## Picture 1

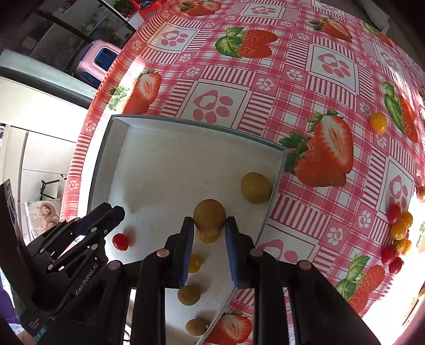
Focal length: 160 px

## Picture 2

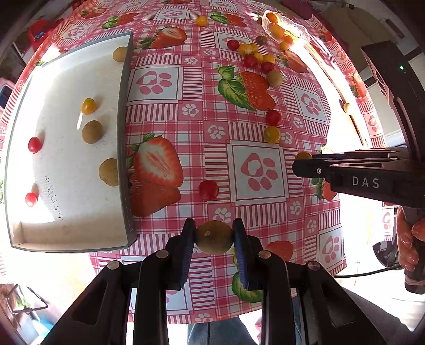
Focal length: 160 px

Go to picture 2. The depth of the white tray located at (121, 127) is 14 centimeters.
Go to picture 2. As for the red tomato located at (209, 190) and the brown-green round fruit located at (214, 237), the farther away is the red tomato.
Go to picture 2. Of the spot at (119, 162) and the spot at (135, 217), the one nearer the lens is the spot at (119, 162).
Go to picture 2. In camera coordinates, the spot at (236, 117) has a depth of 19 centimeters.
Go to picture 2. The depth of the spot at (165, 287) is 6 centimeters.
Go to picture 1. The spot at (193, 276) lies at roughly 16 centimeters from the camera.
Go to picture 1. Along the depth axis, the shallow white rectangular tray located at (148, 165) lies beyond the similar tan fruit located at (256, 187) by 6 centimeters.
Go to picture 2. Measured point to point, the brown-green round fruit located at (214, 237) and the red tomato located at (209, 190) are 6 centimeters apart.
